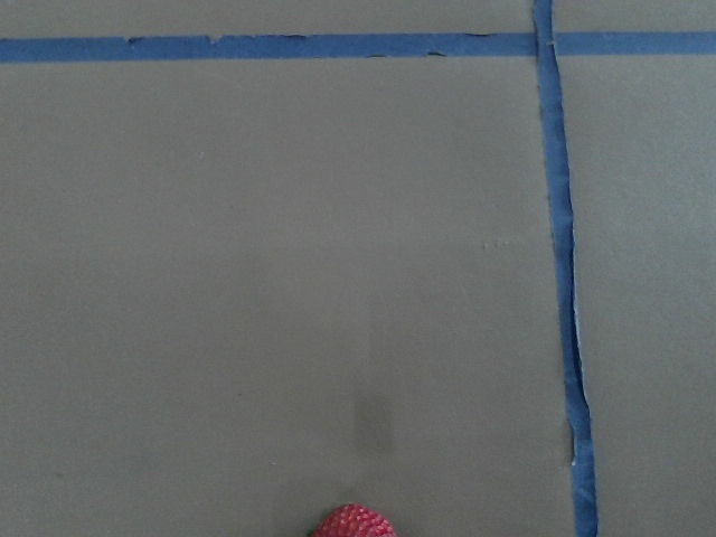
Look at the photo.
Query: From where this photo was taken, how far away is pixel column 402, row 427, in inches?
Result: ~7.9 inches
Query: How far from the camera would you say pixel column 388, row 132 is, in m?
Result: ~0.208 metres
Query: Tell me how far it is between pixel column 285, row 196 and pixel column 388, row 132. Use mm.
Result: ~48 millimetres
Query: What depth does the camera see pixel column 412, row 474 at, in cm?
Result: ~19.9 centimetres
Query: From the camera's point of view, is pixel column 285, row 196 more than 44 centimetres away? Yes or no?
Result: no
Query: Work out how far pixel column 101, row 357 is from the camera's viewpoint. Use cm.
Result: ~19.2 centimetres
